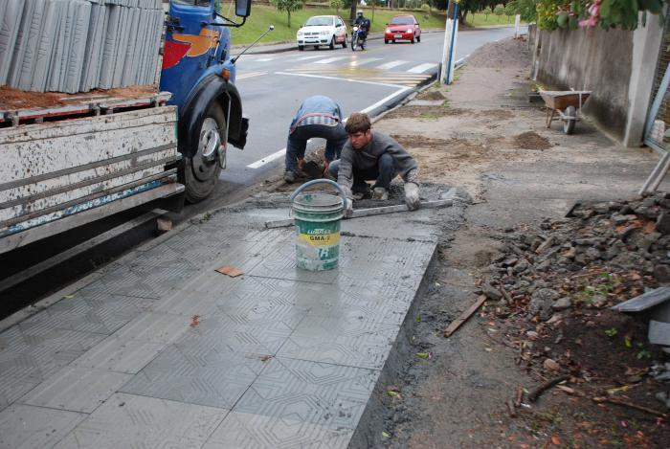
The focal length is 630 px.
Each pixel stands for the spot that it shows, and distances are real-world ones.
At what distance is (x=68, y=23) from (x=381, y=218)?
325cm

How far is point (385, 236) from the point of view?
572cm

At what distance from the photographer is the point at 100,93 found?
5000 millimetres

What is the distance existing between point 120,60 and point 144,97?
0.36m

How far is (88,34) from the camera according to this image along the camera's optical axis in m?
4.87

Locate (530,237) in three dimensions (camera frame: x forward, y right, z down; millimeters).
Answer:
(5809, 1814, 124)

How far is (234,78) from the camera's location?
7383mm

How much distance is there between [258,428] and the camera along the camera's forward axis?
10.00ft

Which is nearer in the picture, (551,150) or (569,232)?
(569,232)

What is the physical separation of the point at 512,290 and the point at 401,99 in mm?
11820

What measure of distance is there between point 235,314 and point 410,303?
1207 mm

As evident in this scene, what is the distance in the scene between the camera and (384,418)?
3318mm

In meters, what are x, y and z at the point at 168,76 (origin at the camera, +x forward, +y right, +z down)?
(6.16, -1.63, -1.46)

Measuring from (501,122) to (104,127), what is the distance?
9.57 metres

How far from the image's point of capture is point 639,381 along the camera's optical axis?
11.9ft

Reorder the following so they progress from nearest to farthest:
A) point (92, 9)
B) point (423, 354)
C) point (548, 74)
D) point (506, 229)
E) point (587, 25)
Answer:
1. point (587, 25)
2. point (423, 354)
3. point (92, 9)
4. point (506, 229)
5. point (548, 74)

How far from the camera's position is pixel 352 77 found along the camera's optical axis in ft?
64.6

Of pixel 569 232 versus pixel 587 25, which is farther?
pixel 569 232

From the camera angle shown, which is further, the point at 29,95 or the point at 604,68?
the point at 604,68

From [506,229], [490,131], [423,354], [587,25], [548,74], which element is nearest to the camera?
[587,25]

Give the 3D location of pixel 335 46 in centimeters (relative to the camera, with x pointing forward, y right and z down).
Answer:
(3431, 3, -975)

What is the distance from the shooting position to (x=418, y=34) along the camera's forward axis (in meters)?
38.8

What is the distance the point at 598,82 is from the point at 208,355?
1081cm
